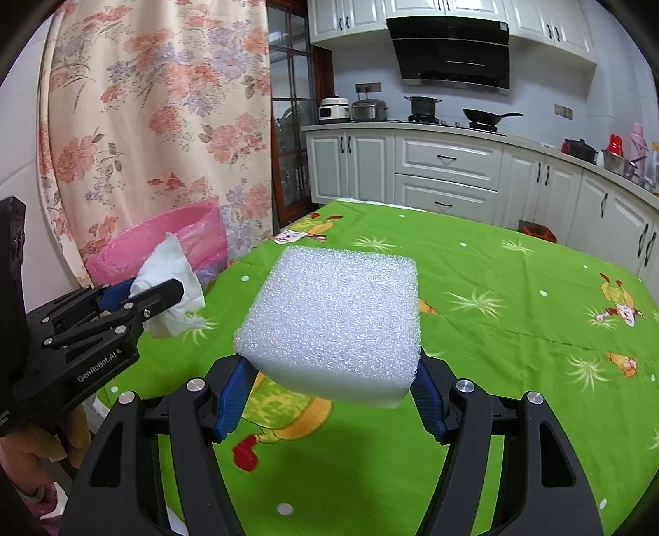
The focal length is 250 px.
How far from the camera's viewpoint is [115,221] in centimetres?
40.8

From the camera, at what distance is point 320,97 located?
1.999 meters

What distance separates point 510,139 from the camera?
108.7cm

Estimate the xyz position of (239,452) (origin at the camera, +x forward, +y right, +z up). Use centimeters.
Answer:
(14.7, -6.9, -13.6)

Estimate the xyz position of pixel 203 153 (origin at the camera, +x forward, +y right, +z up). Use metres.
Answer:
(0.534, -0.323, 0.301)

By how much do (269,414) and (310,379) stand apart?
121 mm

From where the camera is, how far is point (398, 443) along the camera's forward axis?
148 mm

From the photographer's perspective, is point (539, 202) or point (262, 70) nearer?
point (262, 70)

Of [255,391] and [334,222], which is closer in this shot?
[255,391]

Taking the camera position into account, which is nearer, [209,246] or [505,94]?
[209,246]

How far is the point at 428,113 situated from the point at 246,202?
1.546 m

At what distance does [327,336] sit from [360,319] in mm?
15

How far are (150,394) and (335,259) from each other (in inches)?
9.10

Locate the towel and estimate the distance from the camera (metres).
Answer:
(169, 276), 0.160 metres

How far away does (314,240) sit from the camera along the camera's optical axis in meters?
0.419

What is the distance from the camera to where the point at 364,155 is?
67.41 inches

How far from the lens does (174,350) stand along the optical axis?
23.6cm

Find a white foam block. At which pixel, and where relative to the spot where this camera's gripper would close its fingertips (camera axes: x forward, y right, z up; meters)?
(333, 317), offset (-0.028, 0.000, 0.019)

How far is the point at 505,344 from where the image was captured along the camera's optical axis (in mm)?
203
